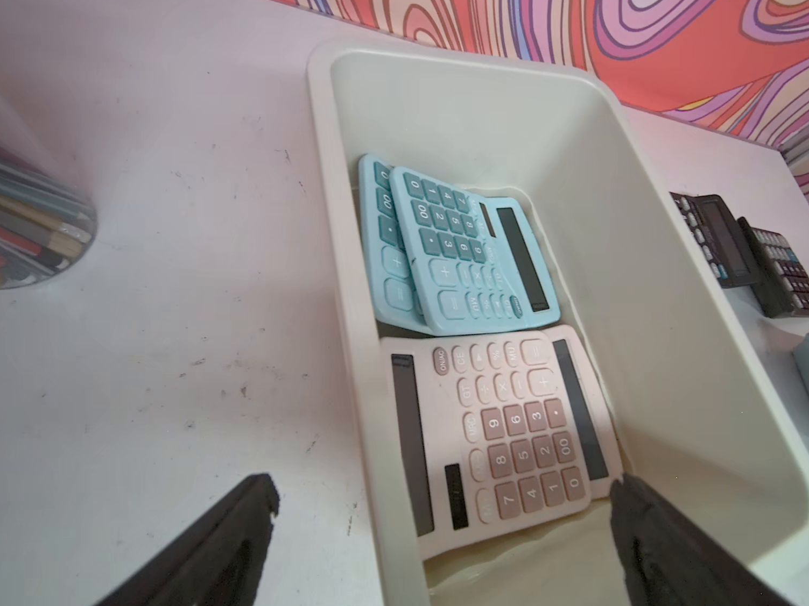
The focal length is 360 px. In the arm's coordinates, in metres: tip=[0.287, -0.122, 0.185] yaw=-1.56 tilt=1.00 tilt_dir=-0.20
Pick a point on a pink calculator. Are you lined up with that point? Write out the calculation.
Pink calculator: at (508, 428)
Where the gripper would land if lowered straight down: (412, 498)
Offset right in the image ≈ 0.087 m
Offset up in the image ≈ 0.039 m
Image right, in the arm's axes = (cos(yaw), sin(yaw)) = (cos(-1.56), sin(-1.56)) = (0.011, -1.000)
Image up, in the arm's axes = (-sin(yaw), cos(yaw)) = (1.000, 0.011)
Move = offset right × image right + offset up × image up = 0.087 × (0.011, -1.000) + 0.039 × (1.000, 0.011) = (0.040, -0.087) m
New position = tip + move = (0.287, -0.122) + (0.040, -0.087) = (0.327, -0.209) m
Distance to move = √(0.040² + (-0.087)²) = 0.096 m
Lined up (within 0.02 m)? 0.096 ≥ 0.02, so no
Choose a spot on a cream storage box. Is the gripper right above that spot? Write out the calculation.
Cream storage box: at (479, 121)
Where the gripper would land if lowered straight down: (412, 498)
Offset right in the image ≈ 0.053 m
Offset up in the image ≈ 0.236 m
Image right, in the arm's axes = (cos(yaw), sin(yaw)) = (cos(-1.56), sin(-1.56)) = (0.011, -1.000)
Image up, in the arm's axes = (-sin(yaw), cos(yaw)) = (1.000, 0.011)
Move = offset right × image right + offset up × image up = 0.053 × (0.011, -1.000) + 0.236 × (1.000, 0.011) = (0.237, -0.050) m
New position = tip + move = (0.287, -0.122) + (0.237, -0.050) = (0.524, -0.172) m
Distance to move = √(0.237² + (-0.050)²) = 0.242 m
Lined up (within 0.02 m)? 0.242 ≥ 0.02, so no
